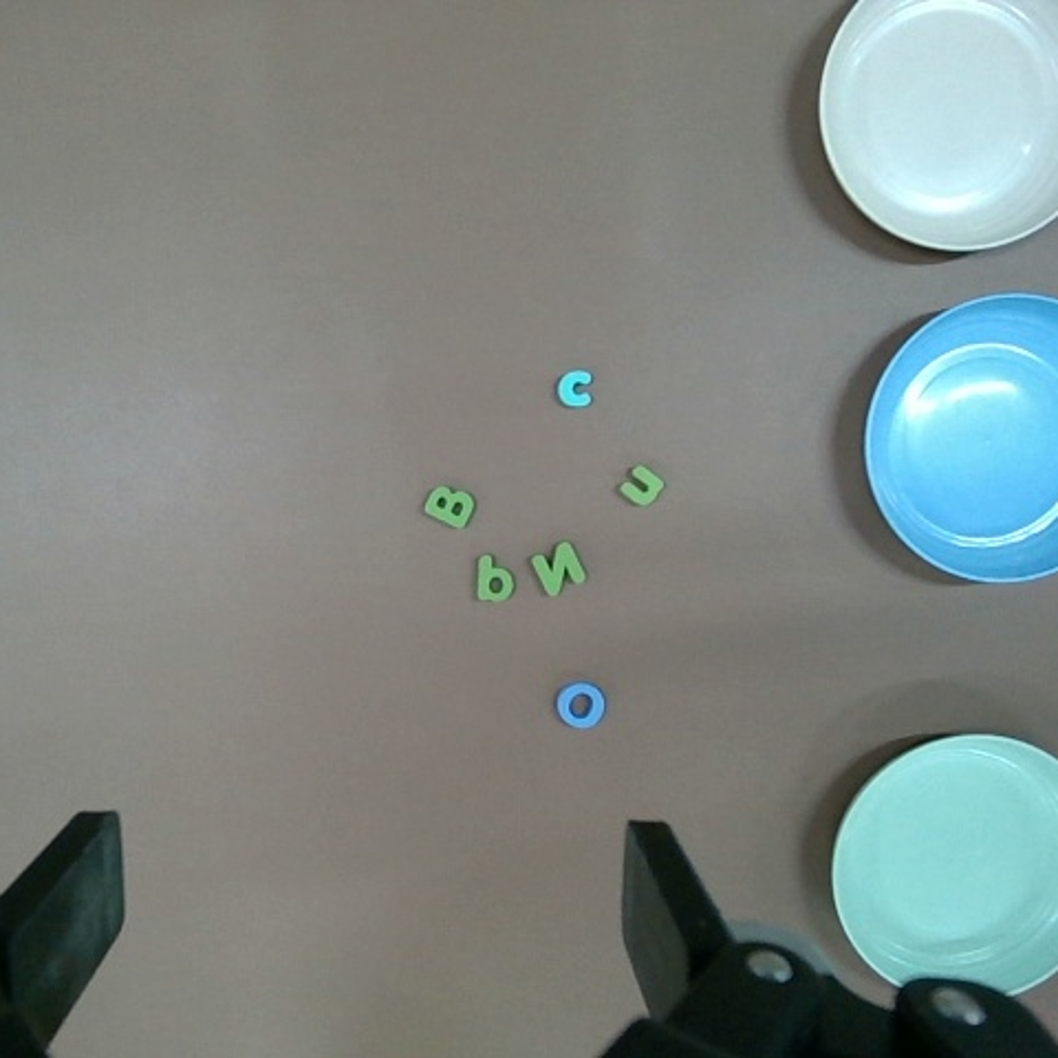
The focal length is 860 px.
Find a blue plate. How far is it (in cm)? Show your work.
Position in the image: (997, 461)
Edge pixels: (996, 296), (996, 580)
Apparent span = 580 - 296 = 284 px
Real span ~ 19.8 cm
Distance from the camera = focal length * real span / apparent span = 860 * 19.8 / 284 = 60.0 cm
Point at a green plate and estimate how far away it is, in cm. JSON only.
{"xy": [973, 858], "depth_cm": 62.4}
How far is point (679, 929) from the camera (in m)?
0.115
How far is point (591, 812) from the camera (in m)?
0.628
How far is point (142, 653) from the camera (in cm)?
61.9
